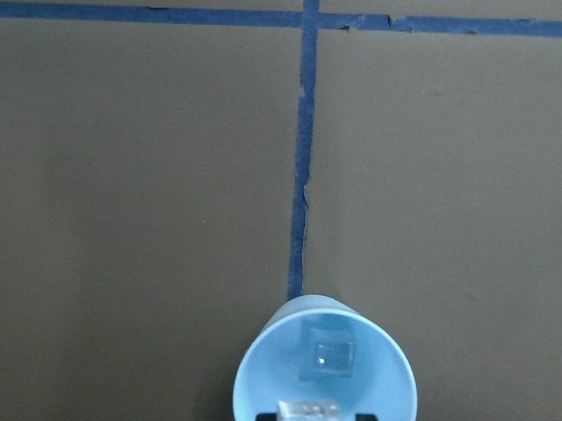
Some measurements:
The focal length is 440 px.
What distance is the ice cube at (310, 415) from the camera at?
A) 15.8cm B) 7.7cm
A) 15.8cm
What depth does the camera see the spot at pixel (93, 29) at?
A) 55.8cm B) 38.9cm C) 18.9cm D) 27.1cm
D) 27.1cm
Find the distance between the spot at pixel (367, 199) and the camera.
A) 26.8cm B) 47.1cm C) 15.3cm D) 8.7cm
A) 26.8cm
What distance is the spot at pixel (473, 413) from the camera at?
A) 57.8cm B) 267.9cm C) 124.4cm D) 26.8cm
D) 26.8cm
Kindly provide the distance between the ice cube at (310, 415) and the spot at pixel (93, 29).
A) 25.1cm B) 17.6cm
A) 25.1cm
